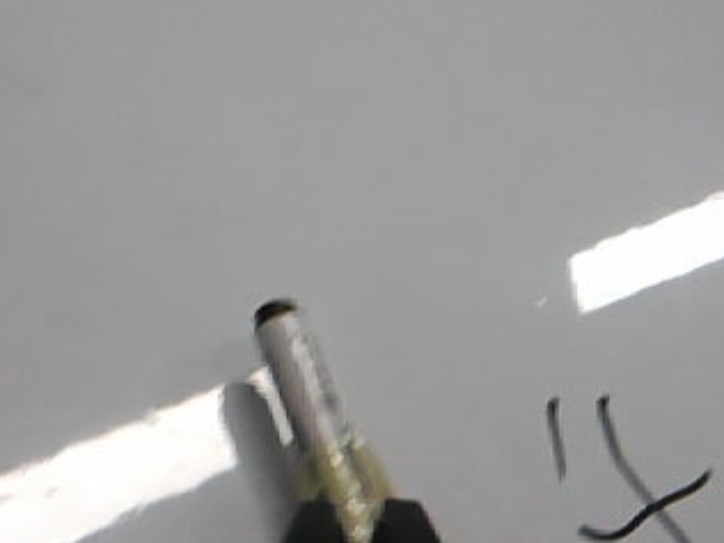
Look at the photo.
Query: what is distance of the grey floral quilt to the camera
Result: The camera can't see the grey floral quilt from here.
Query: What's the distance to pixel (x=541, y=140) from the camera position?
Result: approximately 44.8 cm
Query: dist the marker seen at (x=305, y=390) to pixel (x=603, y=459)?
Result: approximately 9.7 cm
